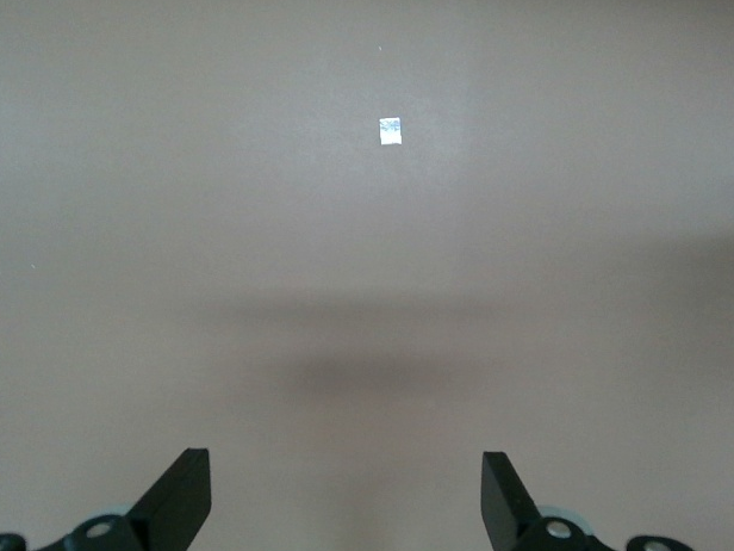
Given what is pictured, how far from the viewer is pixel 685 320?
1.896 ft

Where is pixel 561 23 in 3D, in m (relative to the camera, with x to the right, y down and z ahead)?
(0.224, -0.290, 0.529)

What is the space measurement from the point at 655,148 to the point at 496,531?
570mm

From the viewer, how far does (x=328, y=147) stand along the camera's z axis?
556 mm

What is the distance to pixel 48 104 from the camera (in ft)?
1.82

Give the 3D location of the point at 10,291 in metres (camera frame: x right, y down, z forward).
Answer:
(-0.453, 0.020, 0.591)

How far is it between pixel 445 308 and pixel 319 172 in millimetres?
228

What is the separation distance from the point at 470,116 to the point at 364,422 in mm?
408

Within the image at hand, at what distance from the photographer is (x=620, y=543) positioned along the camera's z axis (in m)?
0.63

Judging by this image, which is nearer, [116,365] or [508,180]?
[508,180]

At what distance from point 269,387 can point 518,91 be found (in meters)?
0.48

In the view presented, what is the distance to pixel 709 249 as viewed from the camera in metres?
0.56

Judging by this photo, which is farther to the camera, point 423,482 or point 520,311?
point 423,482

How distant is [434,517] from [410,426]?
140 millimetres

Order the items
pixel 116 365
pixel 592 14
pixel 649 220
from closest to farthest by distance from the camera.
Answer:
pixel 592 14
pixel 649 220
pixel 116 365

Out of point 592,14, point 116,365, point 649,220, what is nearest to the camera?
point 592,14

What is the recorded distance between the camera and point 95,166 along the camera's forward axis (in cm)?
56.5

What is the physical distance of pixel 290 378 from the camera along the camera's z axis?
0.60 m

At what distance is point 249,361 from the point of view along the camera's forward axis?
0.60 metres

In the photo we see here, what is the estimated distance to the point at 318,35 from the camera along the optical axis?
1.760ft

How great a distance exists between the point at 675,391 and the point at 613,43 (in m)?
0.44

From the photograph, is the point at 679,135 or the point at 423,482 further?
the point at 423,482

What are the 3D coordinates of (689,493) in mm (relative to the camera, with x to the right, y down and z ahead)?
(443, 299, 614)
